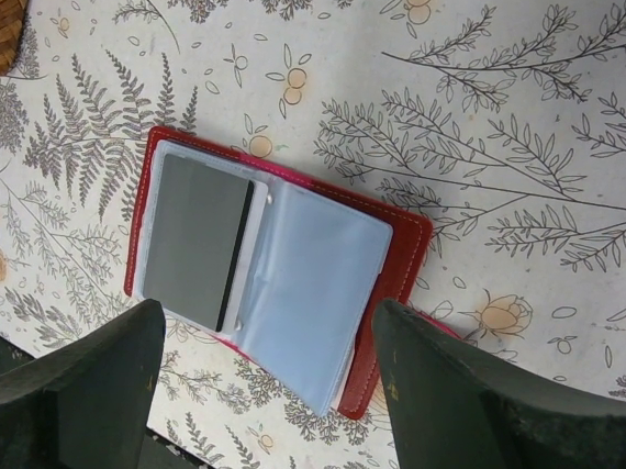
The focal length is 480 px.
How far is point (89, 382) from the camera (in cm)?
8.9
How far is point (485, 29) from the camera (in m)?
0.178
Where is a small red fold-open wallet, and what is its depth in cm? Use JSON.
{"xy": [270, 255], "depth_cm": 23.5}
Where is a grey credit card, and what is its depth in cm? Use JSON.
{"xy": [205, 196], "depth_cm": 24.2}
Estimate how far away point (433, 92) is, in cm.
19.1
